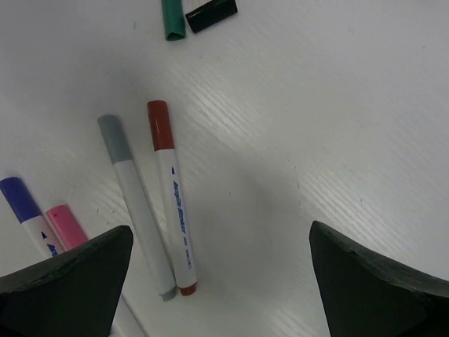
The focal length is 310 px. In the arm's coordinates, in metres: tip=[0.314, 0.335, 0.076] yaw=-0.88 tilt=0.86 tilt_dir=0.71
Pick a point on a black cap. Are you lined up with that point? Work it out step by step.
Black cap: pixel (216, 11)
Going straight down, the gripper lands at: (225, 220)
Error right in the picture: about -0.002 m
Error up in the picture: about 0.125 m
Picture right, in the arm's axes = (cos(yaw), sin(yaw)) = (cos(-0.88), sin(-0.88)) = (0.637, -0.771)
Picture up, in the arm's axes = (-sin(yaw), cos(yaw)) = (0.771, 0.637)
Move = error right * picture right + error up * picture up = -0.002 * (0.637, -0.771) + 0.125 * (0.771, 0.637) = (0.095, 0.081) m
New position = tip + move = (0.314, 0.335) + (0.095, 0.081) = (0.409, 0.416) m
Length of the move = sqrt(0.095^2 + 0.081^2) = 0.125 m
Lined up (within 0.02 m)? 0.125 >= 0.02, so no
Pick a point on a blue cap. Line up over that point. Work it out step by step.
Blue cap: pixel (13, 188)
Going straight down, the gripper lands at: (225, 220)
Error right in the picture: about -0.135 m
Error up in the picture: about 0.022 m
Picture right, in the arm's axes = (cos(yaw), sin(yaw)) = (cos(-0.88), sin(-0.88)) = (0.637, -0.771)
Picture up, in the arm's axes = (-sin(yaw), cos(yaw)) = (0.771, 0.637)
Move = error right * picture right + error up * picture up = -0.135 * (0.637, -0.771) + 0.022 * (0.771, 0.637) = (-0.069, 0.118) m
New position = tip + move = (0.314, 0.335) + (-0.069, 0.118) = (0.245, 0.453) m
Length of the move = sqrt((-0.069)^2 + 0.118^2) = 0.137 m
Lined up before moving (within 0.02 m)? 0.137 >= 0.02, so no
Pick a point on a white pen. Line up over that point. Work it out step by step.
White pen: pixel (118, 148)
Going straight down, the gripper lands at: (225, 220)
Error right in the picture: about -0.065 m
Error up in the picture: about 0.046 m
Picture right, in the arm's axes = (cos(yaw), sin(yaw)) = (cos(-0.88), sin(-0.88)) = (0.637, -0.771)
Picture up, in the arm's axes = (-sin(yaw), cos(yaw)) = (0.771, 0.637)
Move = error right * picture right + error up * picture up = -0.065 * (0.637, -0.771) + 0.046 * (0.771, 0.637) = (-0.006, 0.079) m
New position = tip + move = (0.314, 0.335) + (-0.006, 0.079) = (0.308, 0.414) m
Length of the move = sqrt((-0.006)^2 + 0.079^2) = 0.079 m
Lined up before moving (within 0.02 m)? 0.079 >= 0.02, so no
